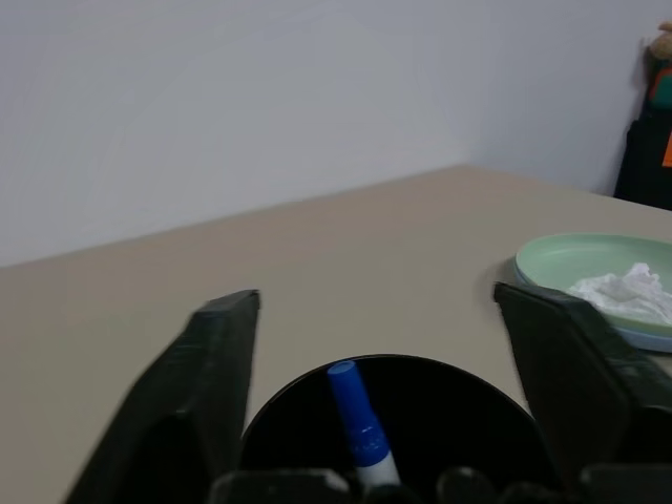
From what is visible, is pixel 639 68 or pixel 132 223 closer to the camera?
pixel 132 223

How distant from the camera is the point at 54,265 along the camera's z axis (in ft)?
1.523

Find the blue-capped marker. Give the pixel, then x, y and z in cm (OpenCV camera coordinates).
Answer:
(358, 431), at (0.8, 6.0, 14.0)

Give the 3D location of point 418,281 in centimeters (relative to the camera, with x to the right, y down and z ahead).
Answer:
(7.8, 2.7, 39.1)

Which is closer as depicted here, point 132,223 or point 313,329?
point 313,329

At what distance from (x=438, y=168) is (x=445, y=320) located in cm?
53.7

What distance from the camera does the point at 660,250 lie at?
0.410 m

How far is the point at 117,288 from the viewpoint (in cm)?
40.7

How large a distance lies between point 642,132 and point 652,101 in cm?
7.4

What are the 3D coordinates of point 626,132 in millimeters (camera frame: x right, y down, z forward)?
(814, -340, 1146)

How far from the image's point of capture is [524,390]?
9.0cm

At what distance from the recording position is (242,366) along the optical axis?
0.269ft

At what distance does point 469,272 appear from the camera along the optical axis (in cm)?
40.5

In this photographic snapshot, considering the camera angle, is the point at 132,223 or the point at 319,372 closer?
the point at 319,372

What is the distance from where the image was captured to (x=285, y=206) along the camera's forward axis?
0.605 metres

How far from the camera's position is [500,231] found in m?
0.498

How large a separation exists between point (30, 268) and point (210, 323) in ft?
1.640

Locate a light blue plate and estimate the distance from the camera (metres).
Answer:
[653,339], 0.296 metres

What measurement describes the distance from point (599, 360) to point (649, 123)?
123.4cm
